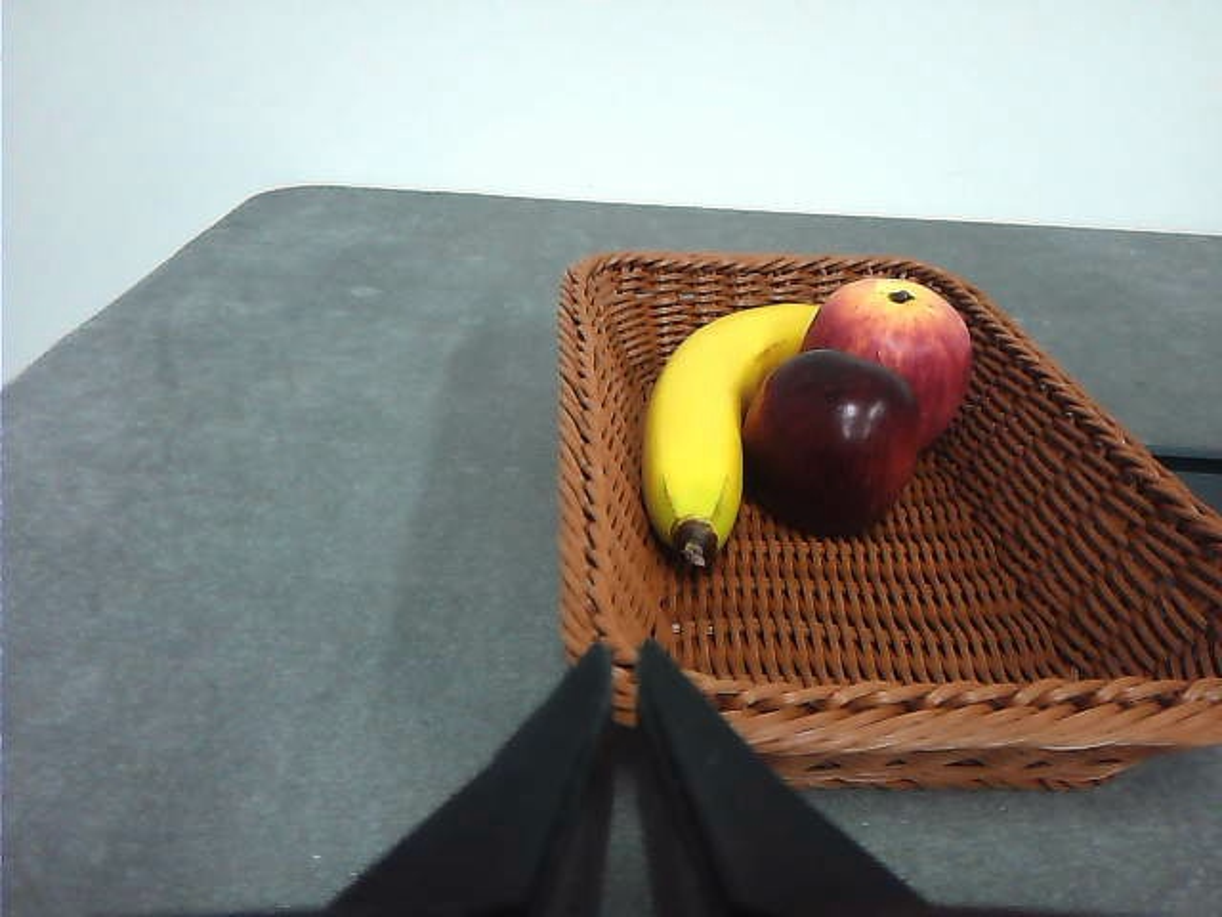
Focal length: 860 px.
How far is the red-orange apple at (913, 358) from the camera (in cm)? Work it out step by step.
Physical span: about 6.7 cm
Edges: (836, 291), (961, 401)
Span in pixels = sqrt((961 - 836)^2 + (401 - 291)^2) = 167 px
Depth = focal length * physical span / span in pixels = 860 * 6.7 / 167 = 34.5 cm
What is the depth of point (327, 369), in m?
0.44
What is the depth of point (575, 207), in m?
0.70
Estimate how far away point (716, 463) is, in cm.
29.9
